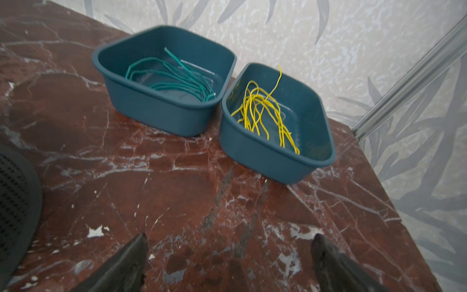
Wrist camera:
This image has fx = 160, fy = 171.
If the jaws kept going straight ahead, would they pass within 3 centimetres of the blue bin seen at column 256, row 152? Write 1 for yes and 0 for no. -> 0
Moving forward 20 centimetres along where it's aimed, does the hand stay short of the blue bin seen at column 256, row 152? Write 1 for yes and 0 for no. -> 0
